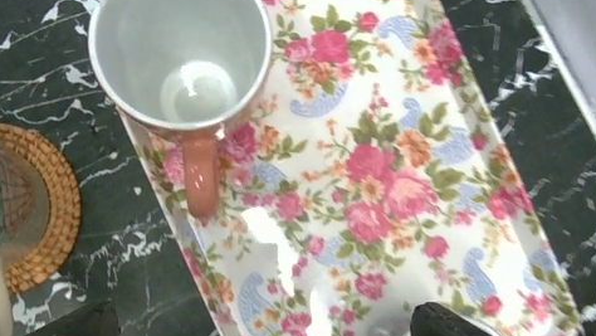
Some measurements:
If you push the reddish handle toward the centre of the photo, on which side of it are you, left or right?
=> Left.
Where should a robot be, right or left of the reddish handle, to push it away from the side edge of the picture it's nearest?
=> Left.
